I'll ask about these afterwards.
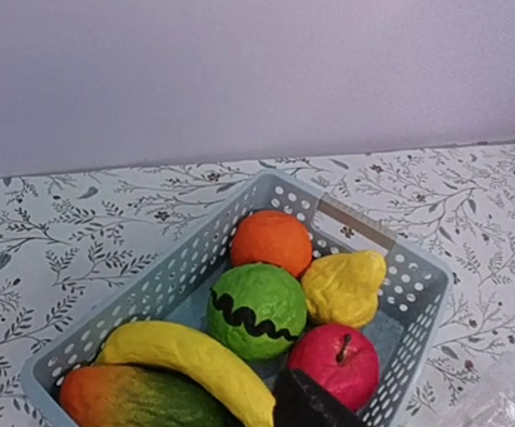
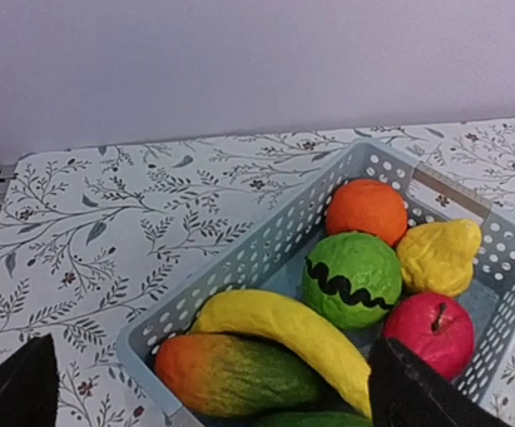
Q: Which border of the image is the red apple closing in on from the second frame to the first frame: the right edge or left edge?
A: left edge
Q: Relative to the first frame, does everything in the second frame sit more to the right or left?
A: right
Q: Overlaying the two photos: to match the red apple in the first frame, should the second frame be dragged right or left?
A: left
